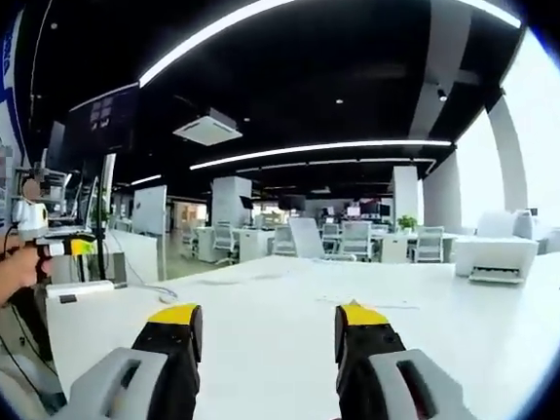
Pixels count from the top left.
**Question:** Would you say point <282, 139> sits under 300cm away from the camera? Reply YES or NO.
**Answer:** NO

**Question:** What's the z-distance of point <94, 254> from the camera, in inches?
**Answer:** approximately 46.2in

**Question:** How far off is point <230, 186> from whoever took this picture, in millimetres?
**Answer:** approximately 4754mm

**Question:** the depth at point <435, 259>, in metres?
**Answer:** approximately 2.343m

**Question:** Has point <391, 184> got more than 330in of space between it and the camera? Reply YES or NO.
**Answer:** NO

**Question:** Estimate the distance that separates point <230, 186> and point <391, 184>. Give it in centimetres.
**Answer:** approximately 432.9cm

